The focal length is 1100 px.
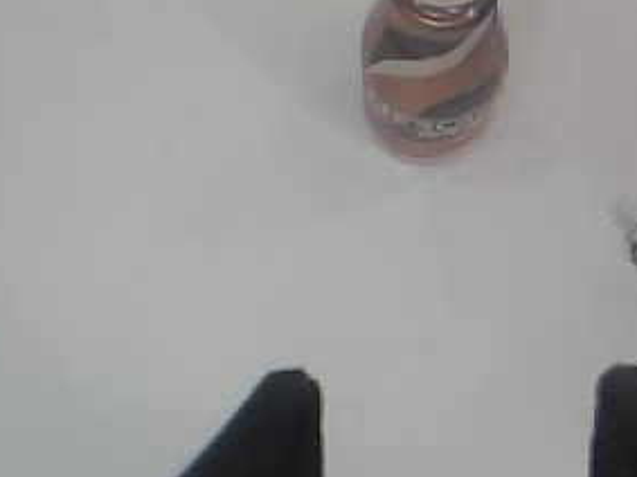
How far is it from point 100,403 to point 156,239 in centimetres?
7.0

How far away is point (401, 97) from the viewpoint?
0.408m

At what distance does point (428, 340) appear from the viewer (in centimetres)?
46.8

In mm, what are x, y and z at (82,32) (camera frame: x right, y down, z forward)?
(-105, -92, 503)

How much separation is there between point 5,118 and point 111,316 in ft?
0.328

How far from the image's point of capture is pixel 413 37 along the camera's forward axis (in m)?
0.367

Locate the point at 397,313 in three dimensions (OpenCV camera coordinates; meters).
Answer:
(0.033, 0.032, 0.471)

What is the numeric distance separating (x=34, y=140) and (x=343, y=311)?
153 millimetres

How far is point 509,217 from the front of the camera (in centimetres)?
47.6

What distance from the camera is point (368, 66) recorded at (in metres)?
0.413

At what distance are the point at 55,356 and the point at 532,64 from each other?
24.0 cm

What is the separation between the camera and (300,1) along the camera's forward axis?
0.501 meters

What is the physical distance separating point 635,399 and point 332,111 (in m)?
0.390

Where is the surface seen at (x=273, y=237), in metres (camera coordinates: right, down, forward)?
(-0.019, -0.001, 0.481)

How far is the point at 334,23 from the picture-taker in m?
0.498

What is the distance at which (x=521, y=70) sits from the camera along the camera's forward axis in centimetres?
48.9

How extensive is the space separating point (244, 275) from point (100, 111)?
0.320ft

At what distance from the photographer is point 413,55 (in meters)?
0.378
